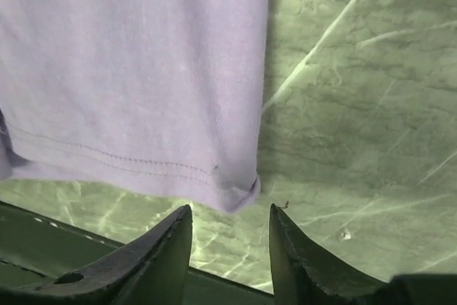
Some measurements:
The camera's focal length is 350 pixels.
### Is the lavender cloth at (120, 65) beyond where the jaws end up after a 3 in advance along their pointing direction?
No

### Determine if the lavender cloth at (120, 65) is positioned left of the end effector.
Yes

